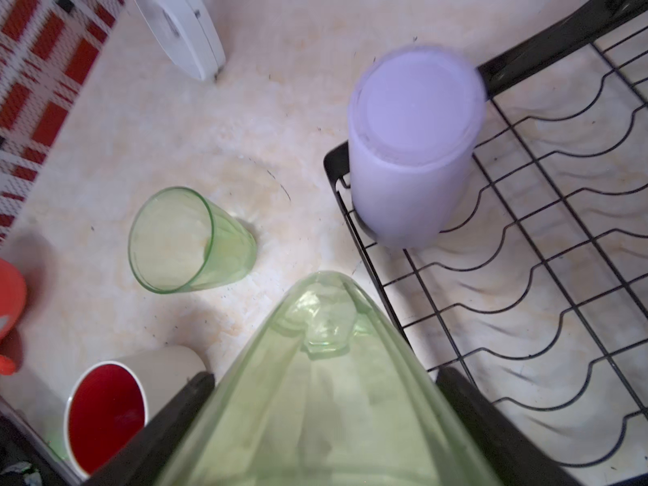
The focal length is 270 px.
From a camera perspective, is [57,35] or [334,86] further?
[57,35]

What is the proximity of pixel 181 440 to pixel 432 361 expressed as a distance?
0.22 meters

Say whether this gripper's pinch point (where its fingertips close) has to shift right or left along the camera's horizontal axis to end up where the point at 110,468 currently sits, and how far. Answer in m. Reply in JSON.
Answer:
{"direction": "left", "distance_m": 0.046}

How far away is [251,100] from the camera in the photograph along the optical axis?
337 millimetres

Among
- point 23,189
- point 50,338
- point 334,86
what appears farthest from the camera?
point 23,189

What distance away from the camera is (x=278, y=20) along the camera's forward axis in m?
0.35

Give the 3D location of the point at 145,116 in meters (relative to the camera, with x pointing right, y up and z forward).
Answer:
(-0.250, 0.166, 0.380)

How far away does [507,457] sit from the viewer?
0.06 meters

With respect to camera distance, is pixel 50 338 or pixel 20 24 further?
pixel 20 24

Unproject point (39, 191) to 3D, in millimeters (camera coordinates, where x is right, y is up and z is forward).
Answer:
(-427, 72, 409)

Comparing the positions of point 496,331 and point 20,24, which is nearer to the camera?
point 496,331

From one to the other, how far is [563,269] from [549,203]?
0.174 feet

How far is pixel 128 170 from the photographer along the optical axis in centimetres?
37.1

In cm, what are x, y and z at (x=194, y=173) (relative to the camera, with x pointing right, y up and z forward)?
(-16.3, 8.2, 34.1)

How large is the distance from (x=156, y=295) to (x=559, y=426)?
404 millimetres

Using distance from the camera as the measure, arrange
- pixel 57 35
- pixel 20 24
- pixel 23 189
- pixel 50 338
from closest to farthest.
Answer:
pixel 50 338 < pixel 20 24 < pixel 57 35 < pixel 23 189

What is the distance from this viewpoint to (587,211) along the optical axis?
0.733ft

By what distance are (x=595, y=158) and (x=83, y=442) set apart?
490 millimetres

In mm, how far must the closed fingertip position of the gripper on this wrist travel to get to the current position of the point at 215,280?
173

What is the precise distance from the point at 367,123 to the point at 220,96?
0.990 feet

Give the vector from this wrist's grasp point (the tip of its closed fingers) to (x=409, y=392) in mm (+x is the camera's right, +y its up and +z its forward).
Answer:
(24, 11, -21)

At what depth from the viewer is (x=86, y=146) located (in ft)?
1.31

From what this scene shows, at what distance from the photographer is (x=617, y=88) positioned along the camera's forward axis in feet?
0.76

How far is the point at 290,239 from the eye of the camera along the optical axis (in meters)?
0.29

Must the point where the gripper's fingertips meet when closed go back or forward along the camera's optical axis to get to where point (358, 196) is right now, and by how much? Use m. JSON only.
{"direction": "forward", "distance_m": 0.084}

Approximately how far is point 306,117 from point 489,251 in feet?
0.76

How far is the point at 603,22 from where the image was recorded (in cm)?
20.5
